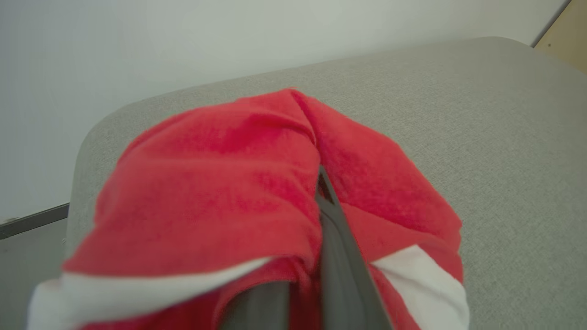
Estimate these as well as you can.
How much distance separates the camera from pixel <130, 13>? 12.0 inches.
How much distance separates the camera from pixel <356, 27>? 17.7 inches.
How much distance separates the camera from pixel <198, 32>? 14.1 inches.
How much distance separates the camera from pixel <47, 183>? 19.1 inches.
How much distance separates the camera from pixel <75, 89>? 14.1 inches.
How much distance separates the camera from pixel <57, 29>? 11.3 inches.
